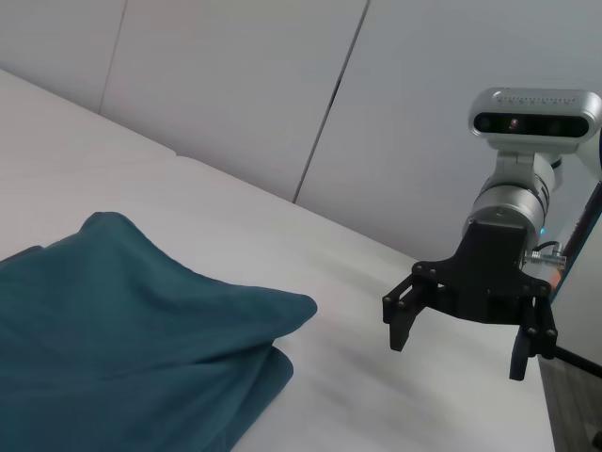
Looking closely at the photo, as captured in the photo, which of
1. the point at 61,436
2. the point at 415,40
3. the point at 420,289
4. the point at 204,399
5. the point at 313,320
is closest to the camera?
the point at 61,436

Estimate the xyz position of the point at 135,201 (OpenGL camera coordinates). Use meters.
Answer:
(-0.186, 0.033, -0.671)

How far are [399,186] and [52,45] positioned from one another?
65.3 cm

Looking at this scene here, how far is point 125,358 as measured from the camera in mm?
378

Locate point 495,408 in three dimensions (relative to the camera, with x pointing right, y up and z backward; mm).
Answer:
(178, -159, -515)

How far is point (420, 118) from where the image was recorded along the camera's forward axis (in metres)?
0.85

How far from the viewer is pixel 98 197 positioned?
25.43 inches

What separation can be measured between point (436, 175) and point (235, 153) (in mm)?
329

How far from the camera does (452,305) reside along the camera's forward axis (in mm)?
422

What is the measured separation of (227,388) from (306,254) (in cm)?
34.6

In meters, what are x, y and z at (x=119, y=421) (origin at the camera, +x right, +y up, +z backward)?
(-0.101, -0.110, -0.333)

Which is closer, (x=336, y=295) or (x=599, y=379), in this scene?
(x=336, y=295)

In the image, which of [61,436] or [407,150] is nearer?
[61,436]

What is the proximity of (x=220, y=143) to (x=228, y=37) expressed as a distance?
0.17 metres

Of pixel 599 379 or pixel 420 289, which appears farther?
pixel 599 379

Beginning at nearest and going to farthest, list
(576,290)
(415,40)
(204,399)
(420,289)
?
(204,399), (420,289), (415,40), (576,290)

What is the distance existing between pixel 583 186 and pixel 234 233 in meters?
0.50

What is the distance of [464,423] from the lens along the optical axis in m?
0.47

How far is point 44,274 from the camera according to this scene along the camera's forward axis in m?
0.43

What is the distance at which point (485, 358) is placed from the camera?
0.61 metres

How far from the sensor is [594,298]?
232.3cm

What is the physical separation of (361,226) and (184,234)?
0.36 m

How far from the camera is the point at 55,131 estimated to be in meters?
0.82
